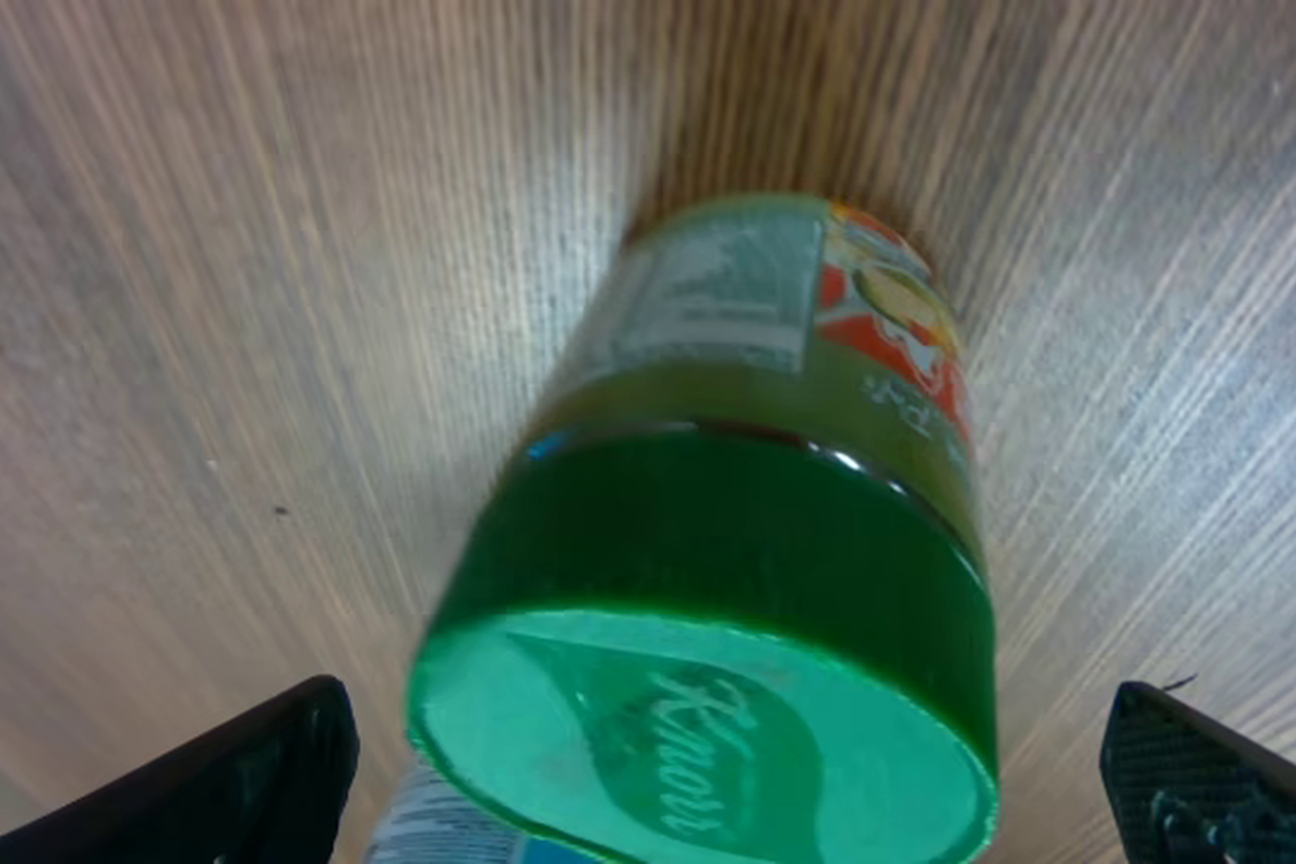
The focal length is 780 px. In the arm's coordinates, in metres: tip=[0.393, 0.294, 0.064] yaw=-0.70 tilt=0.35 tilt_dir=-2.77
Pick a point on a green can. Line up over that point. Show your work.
Green can: pixel (702, 675)
Where the gripper would land: (727, 716)
Gap right in the image ≈ -0.001 m
Gap up in the image ≈ 0.026 m
Image right, in the arm's axes = (cos(yaw), sin(yaw)) = (cos(-0.70), sin(-0.70)) = (0.765, -0.644)
Image up, in the arm's axes = (-sin(yaw), cos(yaw)) = (0.644, 0.765)
Move = gap right · image right + gap up · image up = -0.001 · (0.765, -0.644) + 0.026 · (0.644, 0.765) = (0.016, 0.021) m
New position = tip + move = (0.393, 0.294) + (0.016, 0.021) = (0.409, 0.315) m
Length of the move = √(0.016² + 0.021²) = 0.026 m
Lined up to begin with (within 0.02 m)? 0.026 ≥ 0.02, so no
